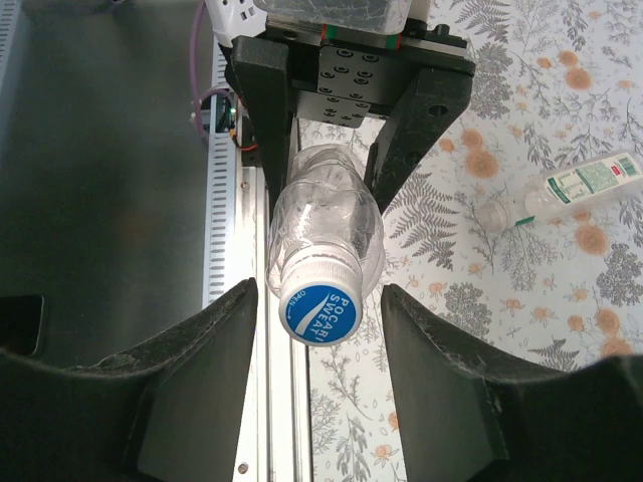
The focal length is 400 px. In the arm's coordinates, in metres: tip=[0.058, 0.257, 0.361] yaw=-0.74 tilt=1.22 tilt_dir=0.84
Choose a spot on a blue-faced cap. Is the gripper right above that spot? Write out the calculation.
Blue-faced cap: at (319, 313)
Where the gripper would land: (318, 290)
Error right in the image ≈ 0.001 m
Error up in the image ≈ -0.011 m
Image right, in the arm's axes = (cos(yaw), sin(yaw)) = (cos(-0.74), sin(-0.74)) = (0.738, -0.674)
Image up, in the arm's axes = (-sin(yaw), cos(yaw)) = (0.674, 0.738)
Move = error right · image right + error up · image up = 0.001 · (0.738, -0.674) + (-0.011) · (0.674, 0.738) = (-0.007, -0.009) m
New position = tip + move = (0.058, 0.257) + (-0.007, -0.009) = (0.051, 0.248) m
Length of the move = √((-0.007)² + (-0.009)²) = 0.011 m
Lined up (within 0.02 m)? 0.011 < 0.02, so yes
